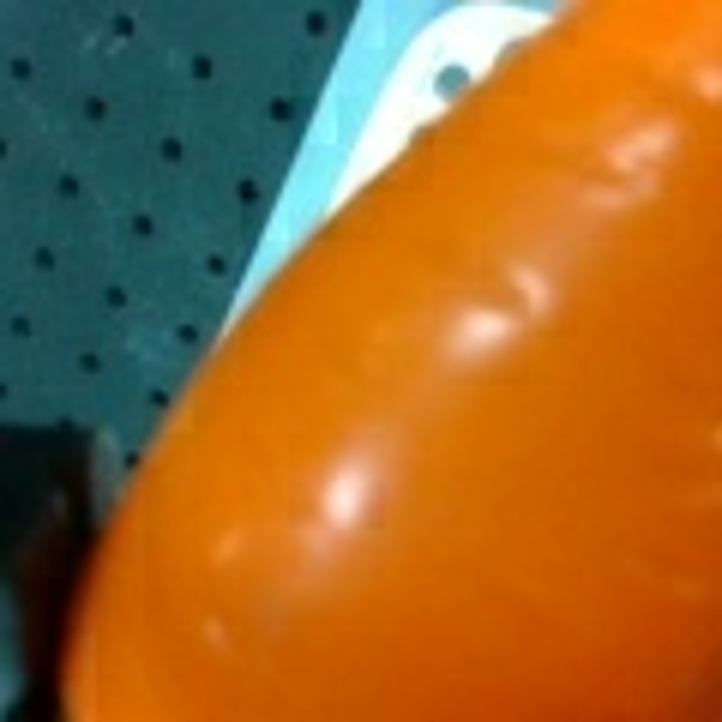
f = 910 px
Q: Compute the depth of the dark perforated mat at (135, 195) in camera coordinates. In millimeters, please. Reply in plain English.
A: Close to 293 mm.
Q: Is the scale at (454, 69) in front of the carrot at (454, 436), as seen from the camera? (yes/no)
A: No
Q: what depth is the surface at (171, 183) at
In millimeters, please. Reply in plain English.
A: The depth is 286 mm.
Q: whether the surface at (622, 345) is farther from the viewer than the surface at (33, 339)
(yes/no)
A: No
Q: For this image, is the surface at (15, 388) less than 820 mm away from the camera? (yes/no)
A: Yes
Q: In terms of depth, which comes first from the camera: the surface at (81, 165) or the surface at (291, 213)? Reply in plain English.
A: Looks like the surface at (291, 213).
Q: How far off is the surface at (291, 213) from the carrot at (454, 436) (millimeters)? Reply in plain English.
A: About 226 mm, straight-line.
